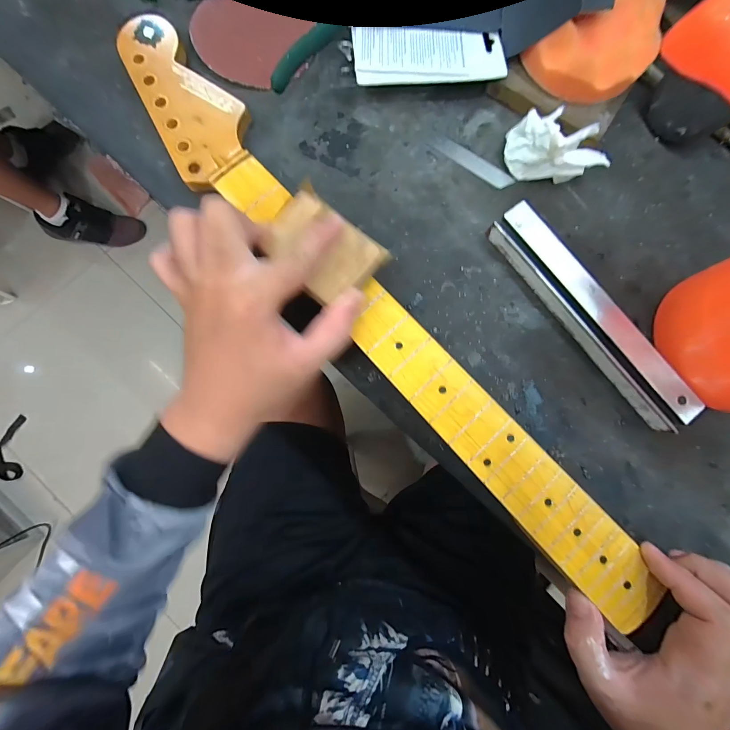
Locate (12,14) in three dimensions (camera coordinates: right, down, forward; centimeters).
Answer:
(-33.6, -33.4, 29.9)

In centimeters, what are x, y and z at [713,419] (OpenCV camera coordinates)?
(30.5, 4.7, 27.6)

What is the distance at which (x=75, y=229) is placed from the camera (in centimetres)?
94.4

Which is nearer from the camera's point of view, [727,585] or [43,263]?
[727,585]

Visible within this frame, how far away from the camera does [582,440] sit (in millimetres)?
273

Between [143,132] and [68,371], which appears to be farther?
[68,371]

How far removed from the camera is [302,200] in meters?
0.24

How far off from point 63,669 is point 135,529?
3.53 inches

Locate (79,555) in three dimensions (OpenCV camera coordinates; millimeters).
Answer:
(-186, 124, 205)

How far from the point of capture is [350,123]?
0.30 meters

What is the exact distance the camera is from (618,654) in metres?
0.24

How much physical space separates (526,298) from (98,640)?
0.41m

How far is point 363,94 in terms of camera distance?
0.31 metres

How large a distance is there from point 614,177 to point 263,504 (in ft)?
1.78

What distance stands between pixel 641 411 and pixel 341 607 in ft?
1.11

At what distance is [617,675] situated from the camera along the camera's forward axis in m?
0.22

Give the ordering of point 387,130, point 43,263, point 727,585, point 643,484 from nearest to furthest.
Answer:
point 727,585 < point 643,484 < point 387,130 < point 43,263

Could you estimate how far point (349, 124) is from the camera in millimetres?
303

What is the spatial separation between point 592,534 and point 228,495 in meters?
0.42

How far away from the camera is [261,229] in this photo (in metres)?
0.23

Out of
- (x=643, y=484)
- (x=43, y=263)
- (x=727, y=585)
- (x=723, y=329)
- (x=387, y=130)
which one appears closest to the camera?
(x=727, y=585)

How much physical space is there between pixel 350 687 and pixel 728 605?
27.4 centimetres
